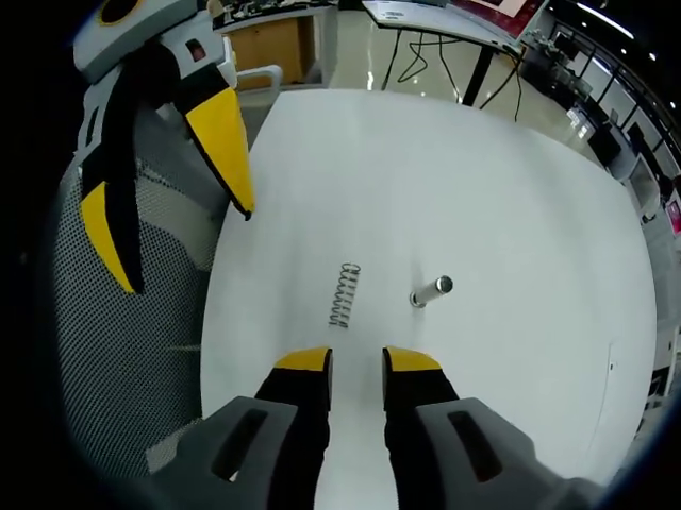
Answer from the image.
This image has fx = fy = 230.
i need the depth for pixel column 295, row 198
1) 77 millimeters
2) 218 millimeters
3) 129 millimeters
4) 368 millimeters
2) 218 millimeters
Give the depth of the loose spring @ column 343, row 296 relative to the camera.
1) 181 millimeters
2) 500 millimeters
3) 109 millimeters
4) 301 millimeters
1) 181 millimeters
Let me know the depth of pixel column 508, row 369.
1) 91 millimeters
2) 153 millimeters
3) 258 millimeters
4) 435 millimeters
2) 153 millimeters
how far between pixel column 295, row 198 and the loose spring @ column 343, row 296
1) 222 millimeters
2) 110 millimeters
2) 110 millimeters
What's the camera depth reading for the upright pin @ column 431, row 290?
1) 99 millimeters
2) 140 millimeters
2) 140 millimeters
What distance separates pixel column 425, row 240 from the camera?
1) 202 millimeters
2) 106 millimeters
3) 385 millimeters
4) 56 millimeters
1) 202 millimeters
How much distance separates the camera from pixel column 169, row 300?
1) 89 millimeters
2) 563 millimeters
3) 165 millimeters
4) 304 millimeters
3) 165 millimeters
Distance between pixel column 260, row 217 and the upright pin @ column 431, row 290 please
1) 74 millimeters
2) 170 millimeters
3) 49 millimeters
4) 112 millimeters
2) 170 millimeters
